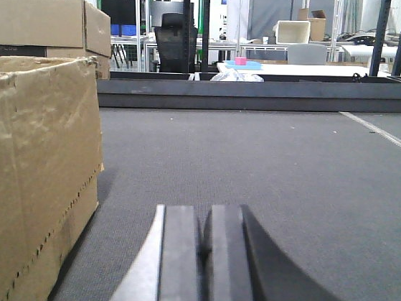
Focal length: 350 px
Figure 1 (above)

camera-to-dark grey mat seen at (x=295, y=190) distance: 53 centimeters
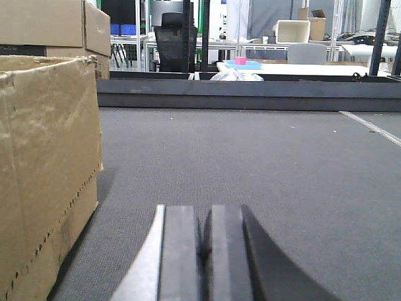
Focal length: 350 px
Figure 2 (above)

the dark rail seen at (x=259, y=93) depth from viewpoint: 102 centimeters
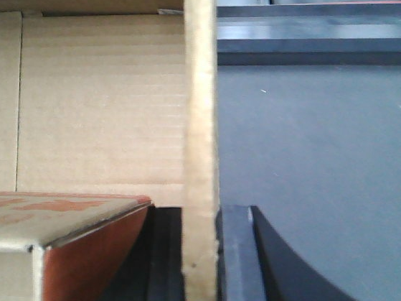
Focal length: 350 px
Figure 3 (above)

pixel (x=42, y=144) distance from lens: 28 centimeters
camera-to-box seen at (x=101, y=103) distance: 27 centimeters
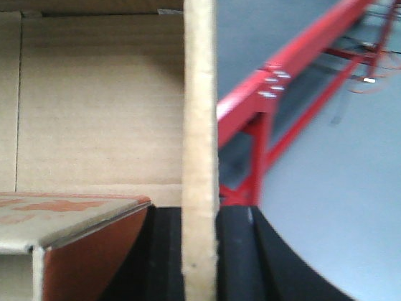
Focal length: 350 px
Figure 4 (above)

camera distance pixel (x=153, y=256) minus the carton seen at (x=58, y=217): -7 centimeters
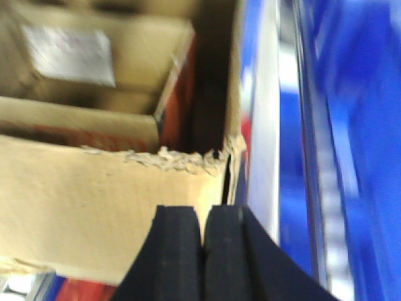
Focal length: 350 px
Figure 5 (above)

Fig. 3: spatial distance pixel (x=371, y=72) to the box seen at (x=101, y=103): 65 centimeters
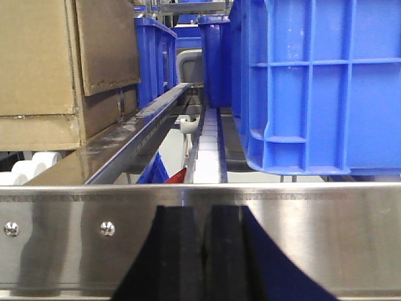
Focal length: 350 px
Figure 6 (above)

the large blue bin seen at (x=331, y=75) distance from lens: 26 centimeters
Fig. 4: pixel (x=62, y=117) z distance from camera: 26 centimeters
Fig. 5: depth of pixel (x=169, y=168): 19 centimeters
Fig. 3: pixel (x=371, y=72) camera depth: 74 centimeters
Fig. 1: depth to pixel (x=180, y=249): 9 centimeters
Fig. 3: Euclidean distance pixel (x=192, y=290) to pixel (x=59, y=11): 26 centimeters
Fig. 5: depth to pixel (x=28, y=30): 42 centimeters
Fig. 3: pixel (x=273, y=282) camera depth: 7 centimeters
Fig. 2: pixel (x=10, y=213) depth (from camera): 26 centimeters
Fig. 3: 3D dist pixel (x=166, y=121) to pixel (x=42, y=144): 10 centimeters
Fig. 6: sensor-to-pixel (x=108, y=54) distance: 47 centimeters
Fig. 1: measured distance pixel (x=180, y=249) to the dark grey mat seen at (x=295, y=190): 47 centimeters
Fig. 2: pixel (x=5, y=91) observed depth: 26 centimeters
